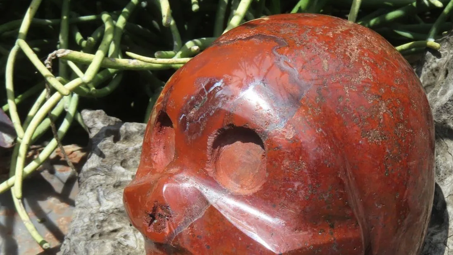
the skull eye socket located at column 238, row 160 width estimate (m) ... 0.025
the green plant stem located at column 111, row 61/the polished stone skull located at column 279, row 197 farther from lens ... green plant stem
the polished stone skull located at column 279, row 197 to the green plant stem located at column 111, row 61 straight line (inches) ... 5.3
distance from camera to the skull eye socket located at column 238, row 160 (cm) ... 31.4
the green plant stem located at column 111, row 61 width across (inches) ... 0.2
